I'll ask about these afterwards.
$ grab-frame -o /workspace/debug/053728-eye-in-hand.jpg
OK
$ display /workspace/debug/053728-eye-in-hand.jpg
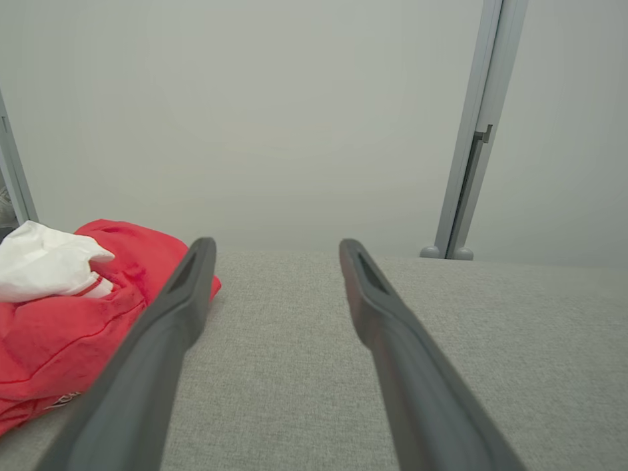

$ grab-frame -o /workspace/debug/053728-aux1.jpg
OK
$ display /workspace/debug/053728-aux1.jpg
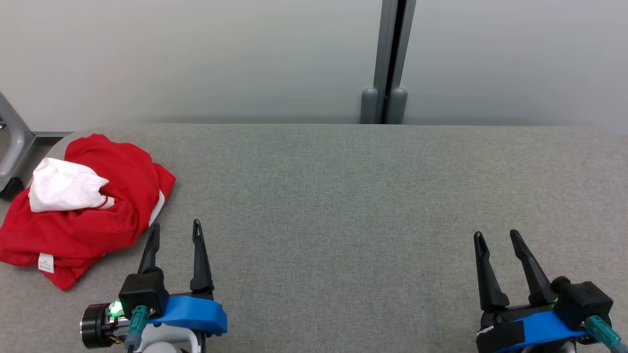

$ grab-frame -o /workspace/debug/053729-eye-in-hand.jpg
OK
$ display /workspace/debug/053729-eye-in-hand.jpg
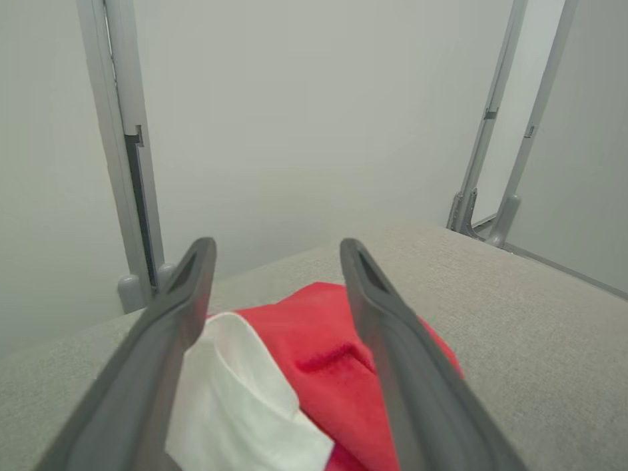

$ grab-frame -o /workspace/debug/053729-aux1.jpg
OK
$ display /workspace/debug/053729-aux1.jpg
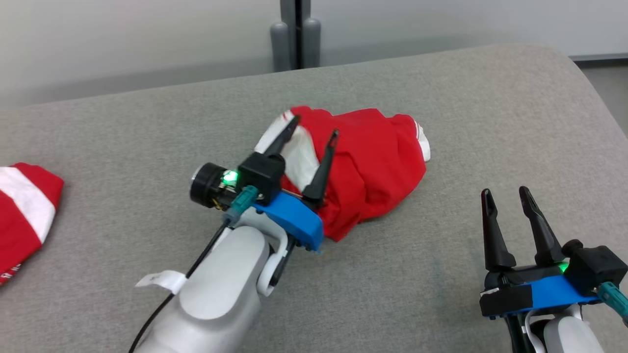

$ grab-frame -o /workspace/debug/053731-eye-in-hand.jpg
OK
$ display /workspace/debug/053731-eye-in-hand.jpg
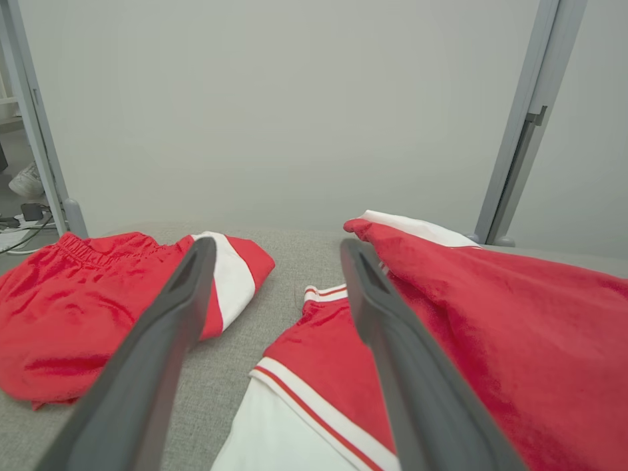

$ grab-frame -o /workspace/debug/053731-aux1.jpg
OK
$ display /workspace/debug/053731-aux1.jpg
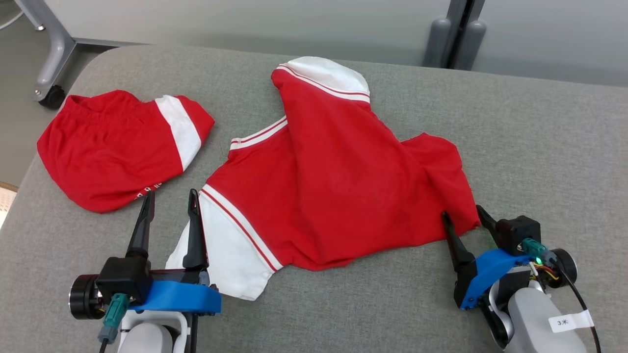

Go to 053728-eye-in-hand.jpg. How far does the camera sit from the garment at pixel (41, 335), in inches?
roughly 7 inches
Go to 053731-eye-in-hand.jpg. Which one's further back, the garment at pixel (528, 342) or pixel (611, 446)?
the garment at pixel (528, 342)
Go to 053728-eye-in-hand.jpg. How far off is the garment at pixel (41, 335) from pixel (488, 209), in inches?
roughly 29 inches
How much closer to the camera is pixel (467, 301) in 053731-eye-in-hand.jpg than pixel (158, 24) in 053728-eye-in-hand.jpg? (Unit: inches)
13 inches
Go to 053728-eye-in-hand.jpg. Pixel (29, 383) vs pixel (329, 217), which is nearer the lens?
pixel (29, 383)
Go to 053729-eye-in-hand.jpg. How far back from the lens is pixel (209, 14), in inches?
roughly 18 inches
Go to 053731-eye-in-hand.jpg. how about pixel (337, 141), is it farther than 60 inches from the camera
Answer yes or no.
no
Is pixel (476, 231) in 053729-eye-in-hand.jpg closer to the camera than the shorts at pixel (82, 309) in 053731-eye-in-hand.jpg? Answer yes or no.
no
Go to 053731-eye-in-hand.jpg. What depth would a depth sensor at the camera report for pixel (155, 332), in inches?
roughly 3 inches
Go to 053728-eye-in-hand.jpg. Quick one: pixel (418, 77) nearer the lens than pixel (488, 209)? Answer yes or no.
yes
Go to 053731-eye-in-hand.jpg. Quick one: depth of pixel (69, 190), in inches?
roughly 30 inches
